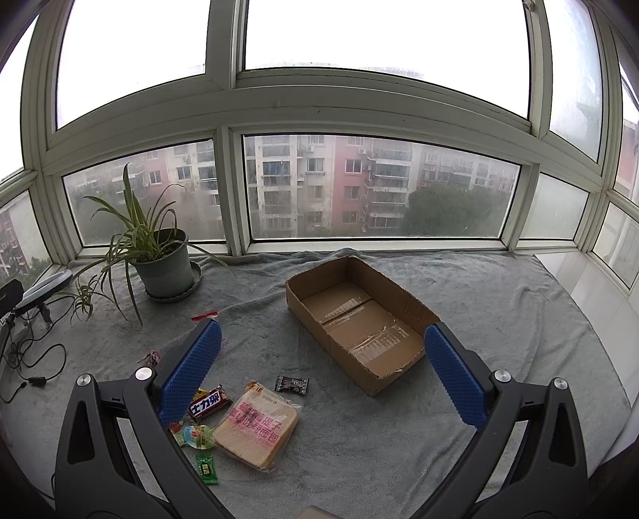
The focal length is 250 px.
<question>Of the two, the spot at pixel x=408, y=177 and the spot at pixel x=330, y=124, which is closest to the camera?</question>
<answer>In this photo, of the spot at pixel x=408, y=177 and the spot at pixel x=330, y=124, the one closer to the camera is the spot at pixel x=330, y=124.</answer>
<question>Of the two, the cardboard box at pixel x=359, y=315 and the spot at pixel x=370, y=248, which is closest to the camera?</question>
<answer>In this photo, of the cardboard box at pixel x=359, y=315 and the spot at pixel x=370, y=248, the one closer to the camera is the cardboard box at pixel x=359, y=315.</answer>
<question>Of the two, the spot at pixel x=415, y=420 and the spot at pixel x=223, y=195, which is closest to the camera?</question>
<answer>In this photo, of the spot at pixel x=415, y=420 and the spot at pixel x=223, y=195, the one closer to the camera is the spot at pixel x=415, y=420.</answer>
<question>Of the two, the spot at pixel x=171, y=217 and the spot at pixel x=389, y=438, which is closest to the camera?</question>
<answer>In this photo, of the spot at pixel x=171, y=217 and the spot at pixel x=389, y=438, the one closer to the camera is the spot at pixel x=389, y=438.</answer>
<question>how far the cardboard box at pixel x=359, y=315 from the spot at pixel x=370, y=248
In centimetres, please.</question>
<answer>The 3D distance between the cardboard box at pixel x=359, y=315 and the spot at pixel x=370, y=248 comes to 23.5 cm.</answer>
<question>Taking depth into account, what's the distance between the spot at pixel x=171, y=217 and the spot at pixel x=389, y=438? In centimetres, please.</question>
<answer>In the real scene, the spot at pixel x=171, y=217 and the spot at pixel x=389, y=438 are separated by 68.4 cm, point to point.</answer>
